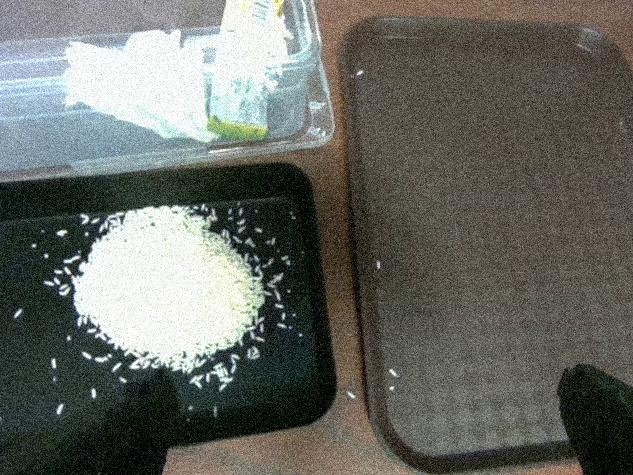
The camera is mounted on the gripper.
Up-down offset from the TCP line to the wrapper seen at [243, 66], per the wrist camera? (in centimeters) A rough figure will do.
5 cm up
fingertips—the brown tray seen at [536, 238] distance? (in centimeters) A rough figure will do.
32 cm
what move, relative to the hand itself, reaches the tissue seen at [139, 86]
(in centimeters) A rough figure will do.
19 cm to the left, 3 cm up, 30 cm forward
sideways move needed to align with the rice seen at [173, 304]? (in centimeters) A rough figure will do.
14 cm to the left
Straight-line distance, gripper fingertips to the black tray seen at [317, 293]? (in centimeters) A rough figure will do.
23 cm
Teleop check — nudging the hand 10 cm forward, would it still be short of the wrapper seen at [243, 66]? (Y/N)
Y
